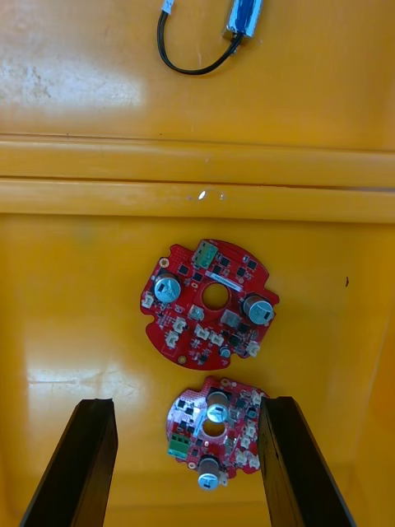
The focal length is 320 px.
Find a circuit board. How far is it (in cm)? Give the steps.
Pixel: (181, 324)
Endpoints: (180, 364), (235, 245)
Span in pixels = √((235 − 180)² + (364 − 245)²) = 131 px
Real span ≈ 9.0 cm
Distance from the camera = focal length × real span / span in pixels = 320 × 9.0 / 131 = 22.0 cm
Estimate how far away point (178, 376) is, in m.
0.25
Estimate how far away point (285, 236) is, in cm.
22.1
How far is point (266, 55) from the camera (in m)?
0.19
